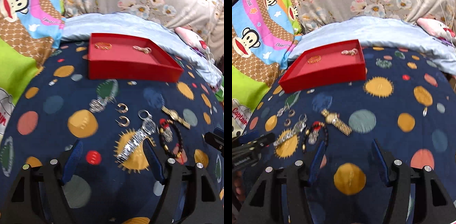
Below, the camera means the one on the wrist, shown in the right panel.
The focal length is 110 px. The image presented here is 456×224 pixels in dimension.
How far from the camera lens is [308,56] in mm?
410

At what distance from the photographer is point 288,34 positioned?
547 millimetres

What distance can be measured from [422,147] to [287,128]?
26.5 centimetres

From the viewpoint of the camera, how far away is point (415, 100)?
187mm

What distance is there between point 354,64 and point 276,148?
9.71 inches

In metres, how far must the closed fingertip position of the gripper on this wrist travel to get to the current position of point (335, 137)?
0.054

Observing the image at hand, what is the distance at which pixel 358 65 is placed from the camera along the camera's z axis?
21.7 cm

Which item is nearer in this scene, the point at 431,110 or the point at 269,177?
the point at 269,177

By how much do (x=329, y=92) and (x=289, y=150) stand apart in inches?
6.13

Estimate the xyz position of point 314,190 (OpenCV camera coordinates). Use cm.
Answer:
(-4.6, 11.9, 12.6)

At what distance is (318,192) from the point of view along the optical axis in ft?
0.406

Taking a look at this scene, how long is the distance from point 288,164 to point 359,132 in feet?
0.463

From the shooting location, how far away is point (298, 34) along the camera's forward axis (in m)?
0.685

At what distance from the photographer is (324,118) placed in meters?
0.206

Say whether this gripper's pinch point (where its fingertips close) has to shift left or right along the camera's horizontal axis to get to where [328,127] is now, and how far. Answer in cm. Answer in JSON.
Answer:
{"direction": "left", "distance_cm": 3.3}

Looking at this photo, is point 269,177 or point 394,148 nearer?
point 269,177

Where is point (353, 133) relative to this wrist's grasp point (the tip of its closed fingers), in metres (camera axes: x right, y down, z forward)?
(0.010, -0.005, 0.046)

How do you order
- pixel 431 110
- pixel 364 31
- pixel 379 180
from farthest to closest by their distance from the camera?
1. pixel 364 31
2. pixel 431 110
3. pixel 379 180

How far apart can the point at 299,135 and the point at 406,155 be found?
19.2 cm

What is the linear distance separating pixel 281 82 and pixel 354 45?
311 millimetres

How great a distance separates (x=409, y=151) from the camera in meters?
0.134

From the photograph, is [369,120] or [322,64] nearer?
[369,120]

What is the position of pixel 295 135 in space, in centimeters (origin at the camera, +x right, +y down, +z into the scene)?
(-9.9, 4.5, 19.6)

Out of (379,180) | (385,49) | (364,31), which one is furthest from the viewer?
(364,31)

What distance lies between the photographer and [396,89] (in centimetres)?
21.4

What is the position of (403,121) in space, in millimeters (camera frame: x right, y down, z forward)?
(104, 16, 166)

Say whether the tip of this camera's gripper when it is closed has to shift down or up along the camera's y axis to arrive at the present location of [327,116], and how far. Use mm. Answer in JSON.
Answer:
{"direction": "up", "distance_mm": 33}
